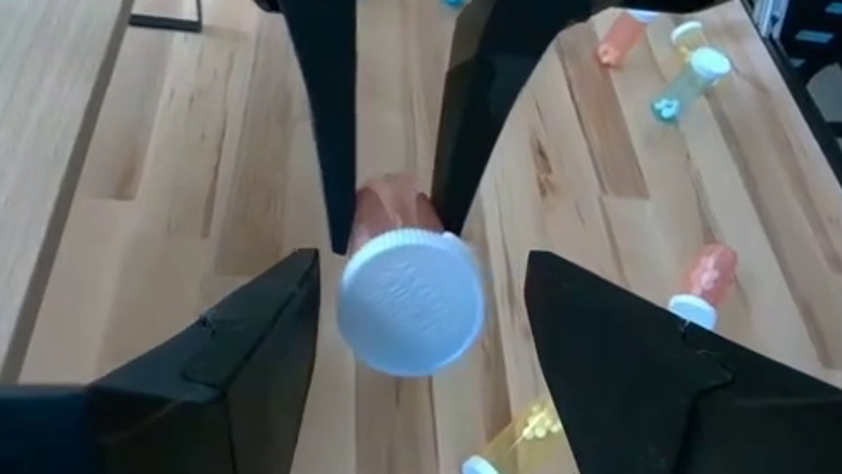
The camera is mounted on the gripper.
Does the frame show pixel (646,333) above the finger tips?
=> Nope.
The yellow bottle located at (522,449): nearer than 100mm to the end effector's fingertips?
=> Nope.
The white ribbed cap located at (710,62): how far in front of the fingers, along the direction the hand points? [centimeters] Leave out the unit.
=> 31.7
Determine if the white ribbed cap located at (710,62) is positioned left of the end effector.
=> Nope.
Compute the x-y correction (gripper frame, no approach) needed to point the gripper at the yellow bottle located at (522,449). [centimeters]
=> 6.5 right; 18.4 down
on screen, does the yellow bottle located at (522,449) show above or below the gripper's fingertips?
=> Below.
